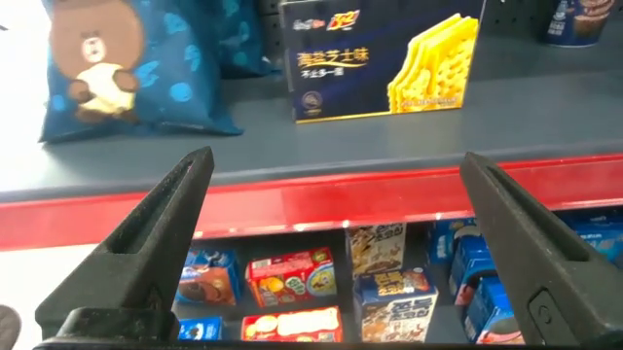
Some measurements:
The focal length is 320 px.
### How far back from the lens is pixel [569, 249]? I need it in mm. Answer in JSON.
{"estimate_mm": 80}

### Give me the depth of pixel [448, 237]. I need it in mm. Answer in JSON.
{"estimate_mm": 596}

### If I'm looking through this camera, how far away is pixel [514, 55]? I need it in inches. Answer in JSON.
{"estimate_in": 16.0}

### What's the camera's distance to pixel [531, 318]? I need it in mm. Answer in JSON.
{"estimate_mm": 83}

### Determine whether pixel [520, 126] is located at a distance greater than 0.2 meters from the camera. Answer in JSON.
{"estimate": true}

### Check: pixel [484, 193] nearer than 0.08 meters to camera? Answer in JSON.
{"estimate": false}

